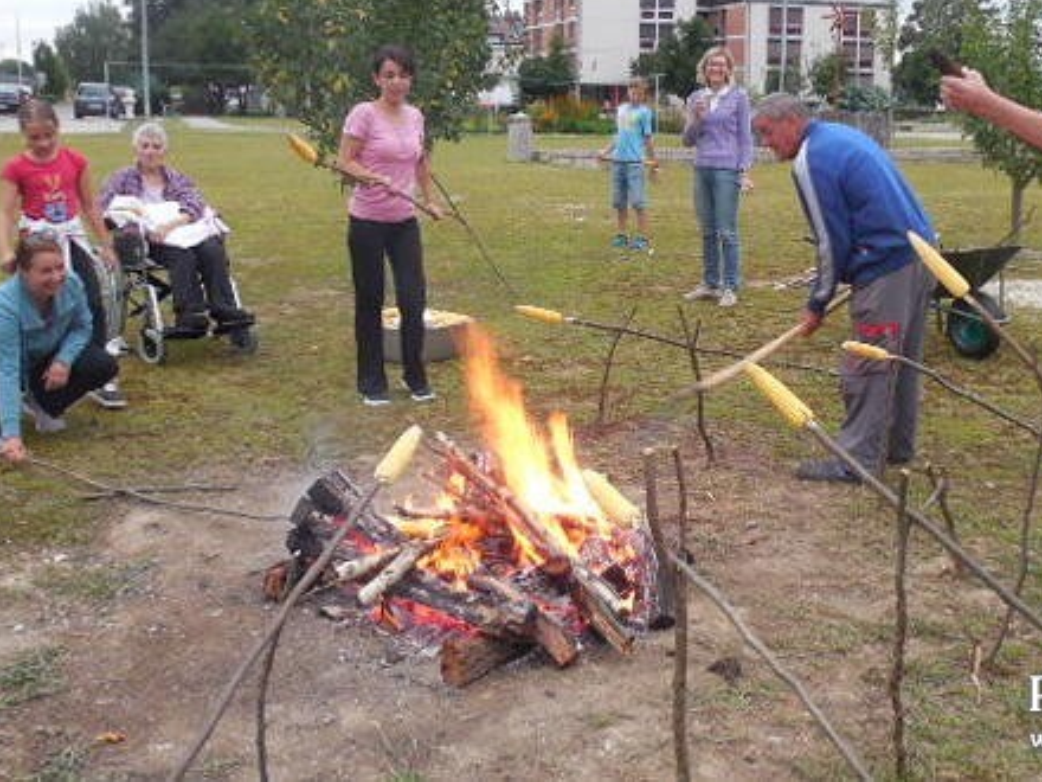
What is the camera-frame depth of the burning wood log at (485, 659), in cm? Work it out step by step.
Opposite edges: (444, 682), (522, 643)
Real size across the line of sight: about 26.5 cm
Size in the image = sqrt((522 - 444)^2 + (682 - 643)^2) = 87 px
Focal length: about 1170 px
Depth = focal length * real size / size in the image = 1170 * 26.5 / 87 = 356.4 cm
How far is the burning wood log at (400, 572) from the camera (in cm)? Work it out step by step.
Opposite edges: (362, 605), (433, 540)
Real size across the line of sight: about 31.8 cm
Size in the image = sqrt((433 - 362)^2 + (605 - 540)^2) = 96 px
Depth = focal length * real size / size in the image = 1170 * 31.8 / 96 = 387.6 cm
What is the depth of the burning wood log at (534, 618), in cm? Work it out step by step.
Opposite edges: (486, 575), (572, 663)
Real size across the line of sight: about 38.4 cm
Size in the image = sqrt((572 - 486)^2 + (663 - 575)^2) = 123 px
Depth = focal length * real size / size in the image = 1170 * 38.4 / 123 = 365.3 cm
